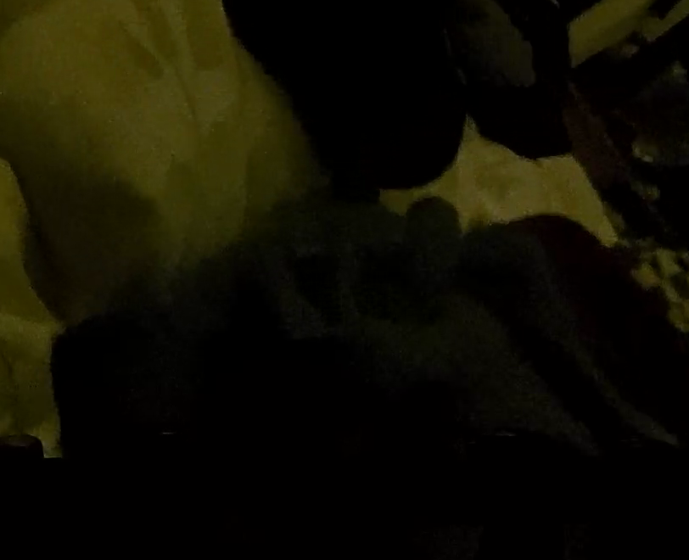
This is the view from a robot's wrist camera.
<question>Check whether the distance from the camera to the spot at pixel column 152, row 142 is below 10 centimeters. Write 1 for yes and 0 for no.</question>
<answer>0</answer>
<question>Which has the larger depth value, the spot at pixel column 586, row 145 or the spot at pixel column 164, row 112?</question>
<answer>The spot at pixel column 586, row 145</answer>
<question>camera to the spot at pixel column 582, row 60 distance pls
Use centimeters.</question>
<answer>187.0 centimeters</answer>
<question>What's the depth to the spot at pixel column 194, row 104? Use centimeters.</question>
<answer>16.8 centimeters</answer>
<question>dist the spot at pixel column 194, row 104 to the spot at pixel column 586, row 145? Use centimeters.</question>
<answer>185.0 centimeters</answer>
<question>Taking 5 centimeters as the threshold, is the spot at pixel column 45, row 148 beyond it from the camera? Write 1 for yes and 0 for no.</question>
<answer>1</answer>
